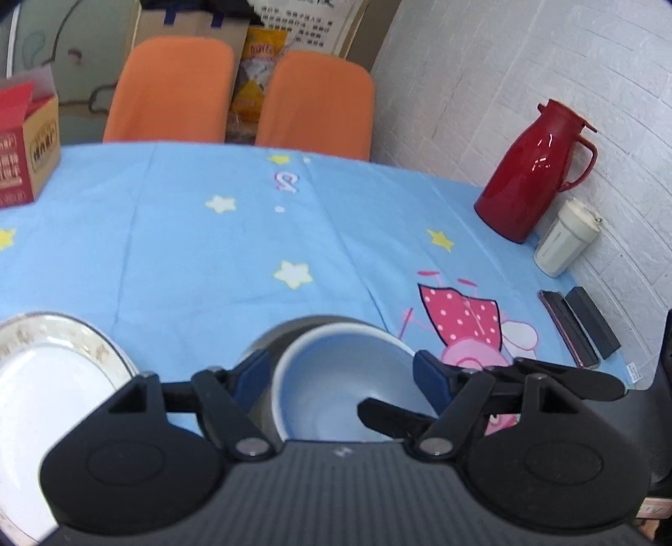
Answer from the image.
Give me the range from the camera to the cream cup. I need it in millimeters. Answer: The cream cup sits about 464 millimetres away.
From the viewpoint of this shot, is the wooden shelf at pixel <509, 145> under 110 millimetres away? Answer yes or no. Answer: I can't spot any wooden shelf.
Depth reading at the blue tablecloth at pixel <177, 252> in millimeters? Answer: Looks like 271 millimetres.
As seen in the photo, which lies farther from the camera: the red jug or point <201, 232>? Answer: The red jug.
